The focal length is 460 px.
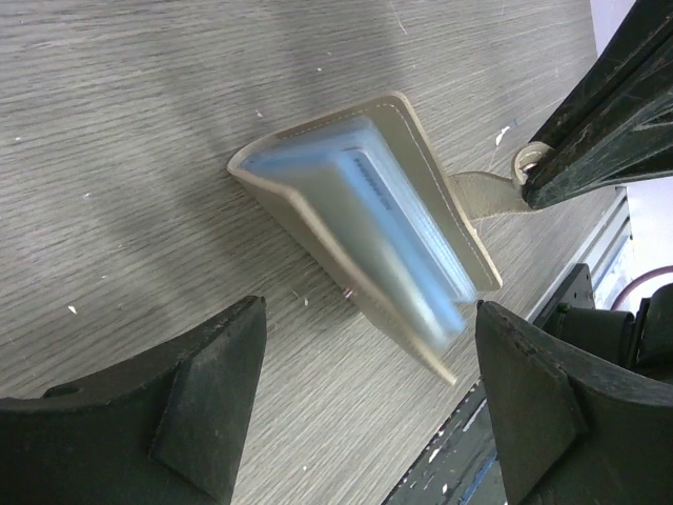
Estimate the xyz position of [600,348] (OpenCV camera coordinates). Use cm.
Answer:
(21.6, 7.9, 35.1)

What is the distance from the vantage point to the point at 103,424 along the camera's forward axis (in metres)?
0.064

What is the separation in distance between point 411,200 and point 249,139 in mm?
79

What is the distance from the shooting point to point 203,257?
0.598ft

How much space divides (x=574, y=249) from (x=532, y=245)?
107 millimetres

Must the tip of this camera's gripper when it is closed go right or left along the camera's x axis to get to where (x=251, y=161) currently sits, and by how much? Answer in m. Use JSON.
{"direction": "left", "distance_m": 0.043}

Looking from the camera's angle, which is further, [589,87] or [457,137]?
[457,137]

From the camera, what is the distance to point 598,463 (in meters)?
0.064

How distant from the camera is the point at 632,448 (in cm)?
5.6

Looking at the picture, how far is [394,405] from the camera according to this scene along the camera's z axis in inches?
10.23

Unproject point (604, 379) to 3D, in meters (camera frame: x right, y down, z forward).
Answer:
(0.047, 0.022, 0.075)

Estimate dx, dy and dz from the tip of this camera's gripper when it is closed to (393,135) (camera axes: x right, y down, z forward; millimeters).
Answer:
(8, -58, 4)

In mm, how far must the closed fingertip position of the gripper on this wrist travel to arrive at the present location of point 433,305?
37

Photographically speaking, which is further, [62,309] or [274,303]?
[274,303]

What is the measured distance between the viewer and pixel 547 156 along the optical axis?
0.134 metres

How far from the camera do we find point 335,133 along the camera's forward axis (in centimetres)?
15.6

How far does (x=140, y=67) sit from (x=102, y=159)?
0.119ft

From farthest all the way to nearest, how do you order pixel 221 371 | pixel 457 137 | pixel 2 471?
pixel 457 137 → pixel 221 371 → pixel 2 471

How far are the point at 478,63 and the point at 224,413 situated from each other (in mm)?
309

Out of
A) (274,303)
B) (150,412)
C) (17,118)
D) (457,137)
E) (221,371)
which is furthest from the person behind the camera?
(457,137)

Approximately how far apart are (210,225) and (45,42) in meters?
0.077

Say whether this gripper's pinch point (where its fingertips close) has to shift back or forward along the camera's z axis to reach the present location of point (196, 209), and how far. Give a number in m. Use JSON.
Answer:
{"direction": "forward", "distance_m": 0.032}

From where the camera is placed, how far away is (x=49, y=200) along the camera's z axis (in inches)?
5.86

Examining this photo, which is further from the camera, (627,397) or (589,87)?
(589,87)

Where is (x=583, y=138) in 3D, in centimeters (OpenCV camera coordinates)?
(7.2, -3.3, 12.6)

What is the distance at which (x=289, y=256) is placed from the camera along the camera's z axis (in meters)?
0.210
